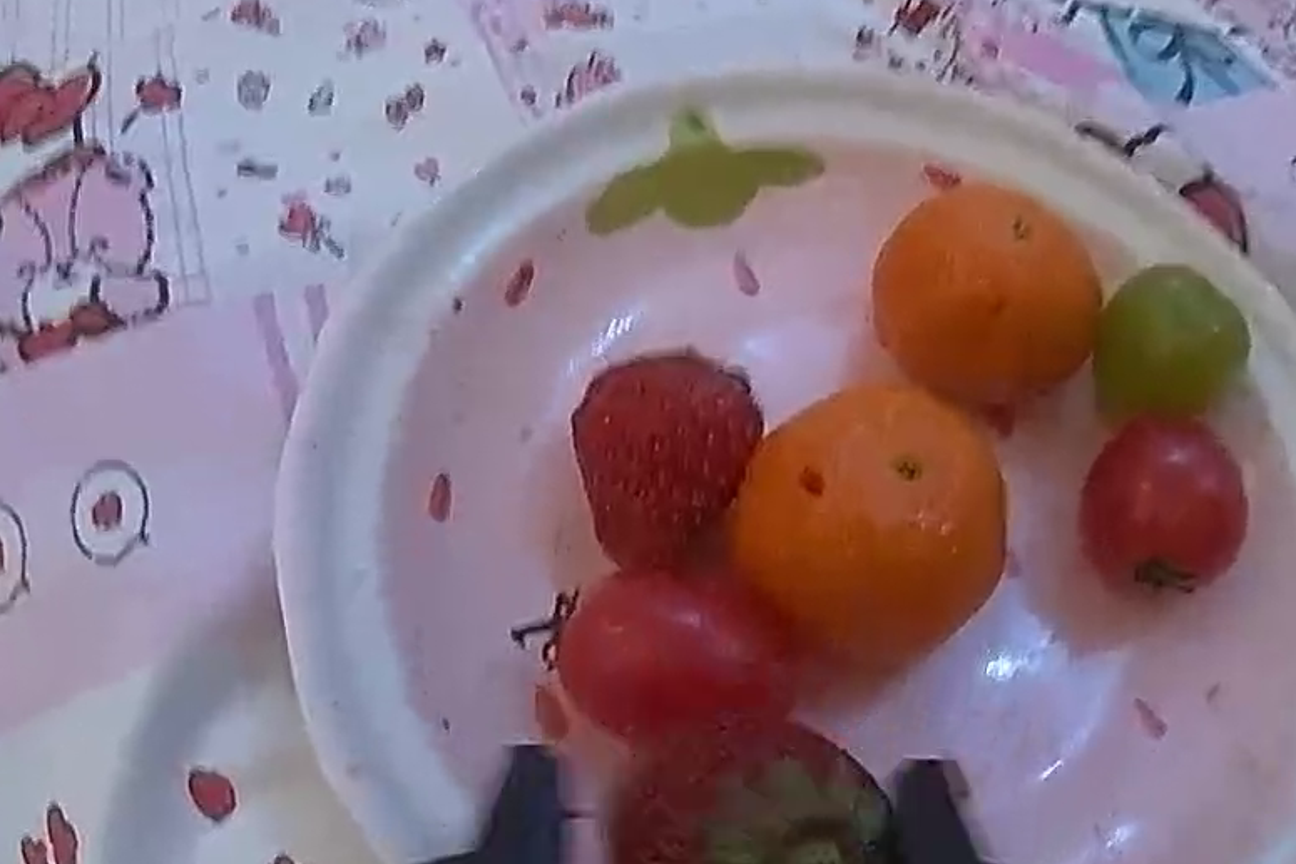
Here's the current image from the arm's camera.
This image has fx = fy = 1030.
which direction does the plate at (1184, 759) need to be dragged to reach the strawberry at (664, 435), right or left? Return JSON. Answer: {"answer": "left"}
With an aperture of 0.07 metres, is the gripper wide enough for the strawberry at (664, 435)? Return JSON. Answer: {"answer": true}
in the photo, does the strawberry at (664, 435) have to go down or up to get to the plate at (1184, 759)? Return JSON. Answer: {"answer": "down"}
